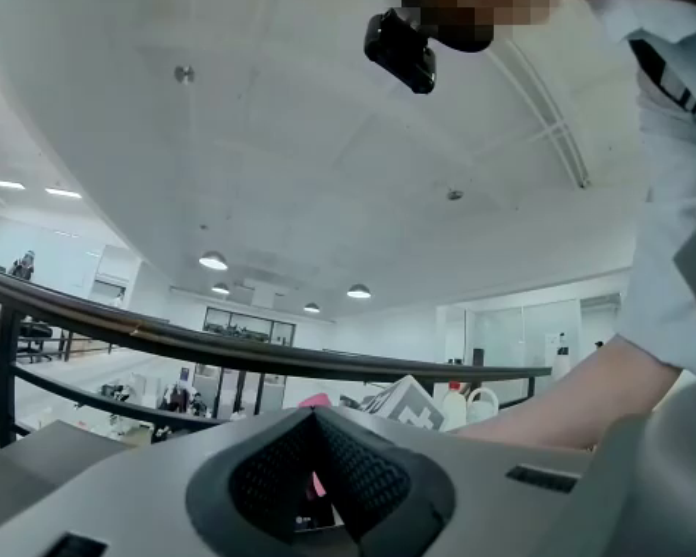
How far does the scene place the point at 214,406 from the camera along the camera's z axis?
6212mm

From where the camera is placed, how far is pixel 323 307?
7183 millimetres

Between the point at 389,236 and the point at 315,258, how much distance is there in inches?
82.17

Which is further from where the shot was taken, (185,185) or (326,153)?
(185,185)

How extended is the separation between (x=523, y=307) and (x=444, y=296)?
2363 mm

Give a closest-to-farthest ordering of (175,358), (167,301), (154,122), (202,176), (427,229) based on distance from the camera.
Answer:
(175,358) < (154,122) < (202,176) < (427,229) < (167,301)

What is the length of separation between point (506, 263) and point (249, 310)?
643.9 centimetres

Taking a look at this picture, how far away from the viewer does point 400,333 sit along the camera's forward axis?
5.438 meters

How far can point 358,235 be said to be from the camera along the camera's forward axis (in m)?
4.835

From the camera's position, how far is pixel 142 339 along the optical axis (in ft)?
1.228

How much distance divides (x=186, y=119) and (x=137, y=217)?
181.2cm

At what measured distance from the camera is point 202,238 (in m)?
5.001

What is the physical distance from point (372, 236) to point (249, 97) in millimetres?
3441

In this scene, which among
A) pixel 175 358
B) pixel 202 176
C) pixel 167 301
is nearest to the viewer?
pixel 175 358

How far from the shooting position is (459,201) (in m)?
3.580

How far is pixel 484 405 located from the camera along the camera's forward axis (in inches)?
19.03

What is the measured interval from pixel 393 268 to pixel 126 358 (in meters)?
6.329

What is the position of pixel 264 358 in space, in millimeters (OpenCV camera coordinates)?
(-210, 204, 514)

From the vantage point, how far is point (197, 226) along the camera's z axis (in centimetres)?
456.9

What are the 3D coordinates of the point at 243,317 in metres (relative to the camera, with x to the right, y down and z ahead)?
(-3.138, 1.164, 6.150)

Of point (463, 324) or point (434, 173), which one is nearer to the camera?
point (434, 173)

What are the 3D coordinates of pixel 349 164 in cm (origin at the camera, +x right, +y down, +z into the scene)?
(5.0, -169.4, 314.5)

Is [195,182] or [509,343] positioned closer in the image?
[195,182]
